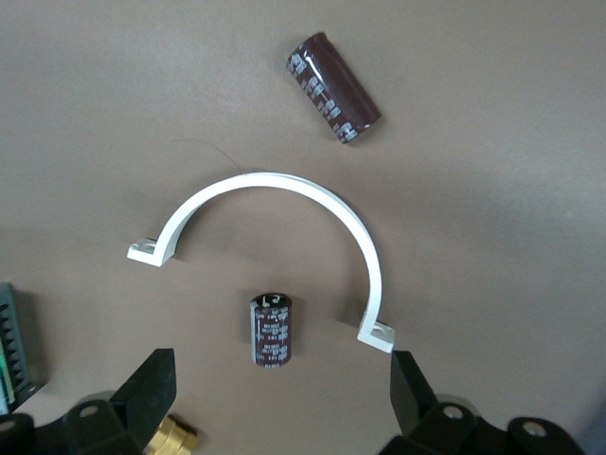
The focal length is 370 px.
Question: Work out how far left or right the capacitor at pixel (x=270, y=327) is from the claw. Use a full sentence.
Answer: Centering the tool tip on the capacitor at pixel (x=270, y=327) calls for a sideways translation of 0.6 inches to the left.

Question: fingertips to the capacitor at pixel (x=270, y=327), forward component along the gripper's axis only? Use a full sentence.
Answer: Along the gripper's pointing direction, the capacitor at pixel (x=270, y=327) lies ahead of the fingertips by 3.6 inches.

